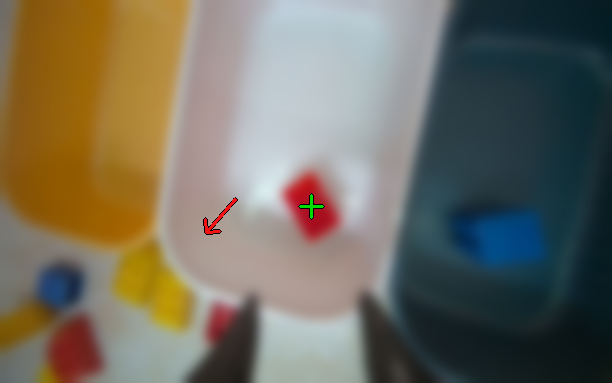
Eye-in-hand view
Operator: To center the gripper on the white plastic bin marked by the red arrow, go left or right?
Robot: left
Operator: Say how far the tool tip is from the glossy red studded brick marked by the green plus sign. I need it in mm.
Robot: approximately 92 mm
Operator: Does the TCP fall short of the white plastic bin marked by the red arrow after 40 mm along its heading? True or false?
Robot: true
